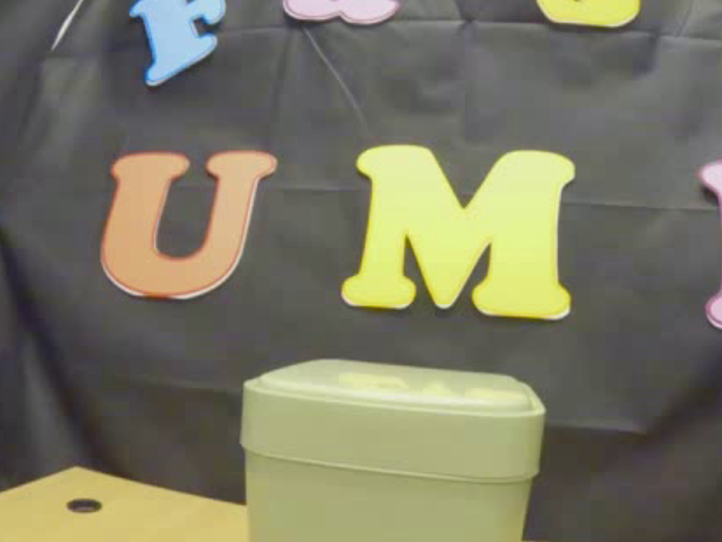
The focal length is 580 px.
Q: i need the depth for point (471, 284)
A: 83.2 centimetres from the camera.
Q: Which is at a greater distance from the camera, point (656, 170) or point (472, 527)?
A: Point (656, 170) is the farther one.
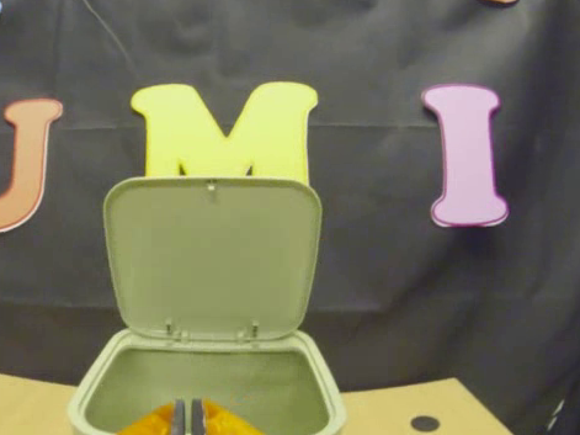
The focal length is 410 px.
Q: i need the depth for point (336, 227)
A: 71.5 centimetres from the camera.
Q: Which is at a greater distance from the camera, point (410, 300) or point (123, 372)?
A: Point (410, 300) is the farther one.
